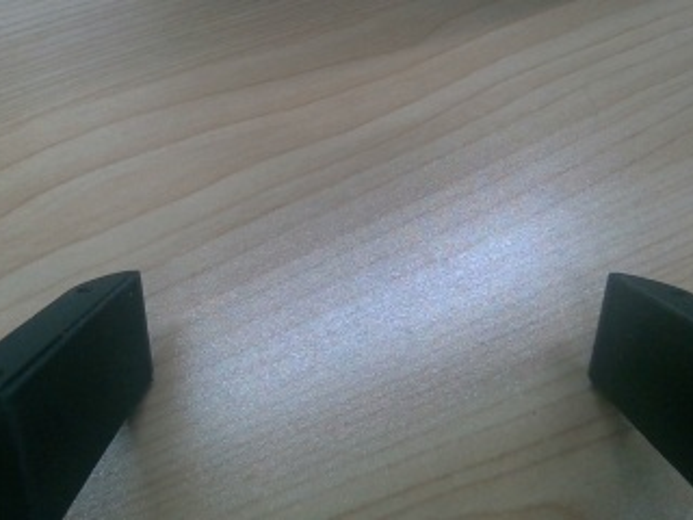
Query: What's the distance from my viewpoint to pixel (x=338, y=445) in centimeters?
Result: Around 11.9 cm.
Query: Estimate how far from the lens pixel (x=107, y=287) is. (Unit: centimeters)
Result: Around 8.7 cm.
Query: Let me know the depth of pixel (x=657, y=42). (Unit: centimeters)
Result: Around 19.0 cm.
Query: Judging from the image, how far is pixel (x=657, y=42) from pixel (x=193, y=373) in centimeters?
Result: Around 21.2 cm.
